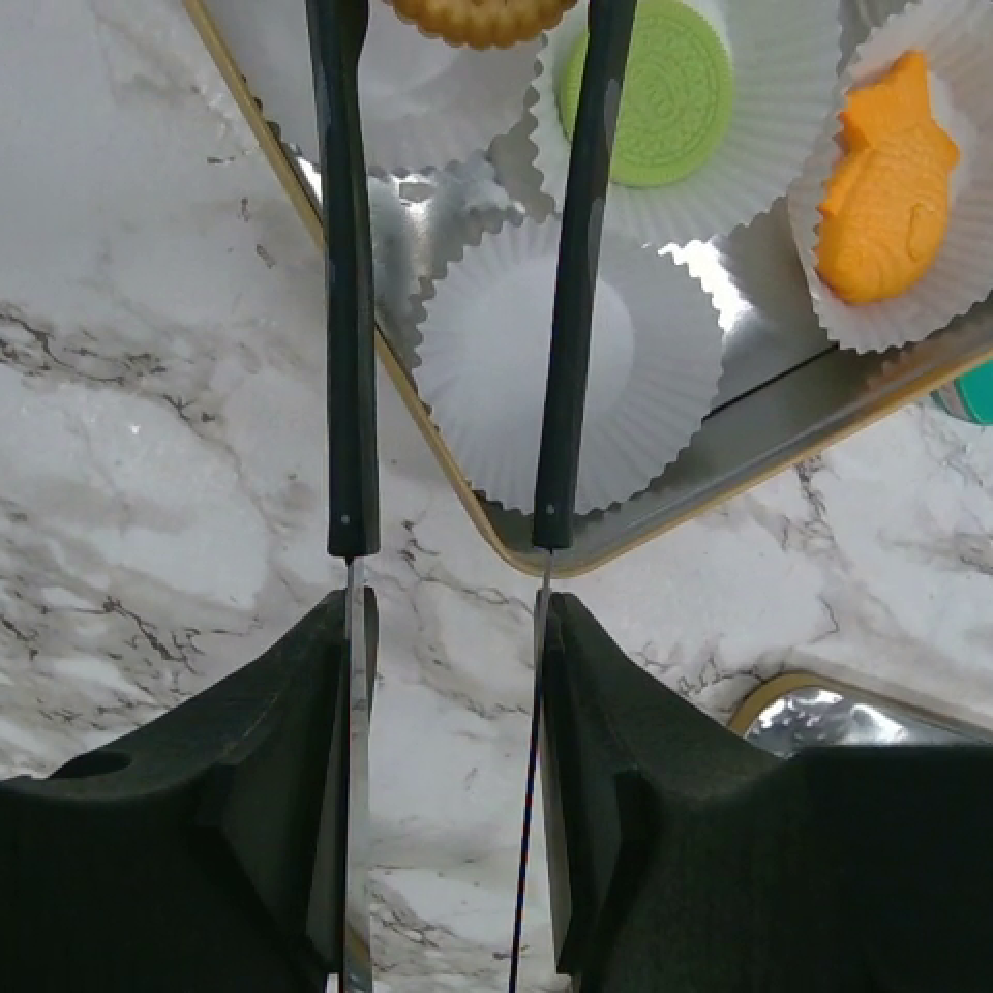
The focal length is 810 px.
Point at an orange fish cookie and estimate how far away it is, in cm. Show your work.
Pixel: (886, 205)
Endpoints: (869, 302), (911, 53)
Apparent size = sqrt((911 - 869)^2 + (302 - 53)^2) = 253 px
Real size ≈ 6.4 cm
Distance from the camera = focal length * real size / apparent size = 810 * 6.4 / 253 = 20.5 cm
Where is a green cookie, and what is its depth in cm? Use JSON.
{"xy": [675, 114], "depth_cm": 20.6}
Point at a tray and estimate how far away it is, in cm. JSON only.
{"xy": [795, 394], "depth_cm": 23.9}
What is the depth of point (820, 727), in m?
0.30
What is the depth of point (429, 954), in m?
0.31
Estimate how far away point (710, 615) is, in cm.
27.8
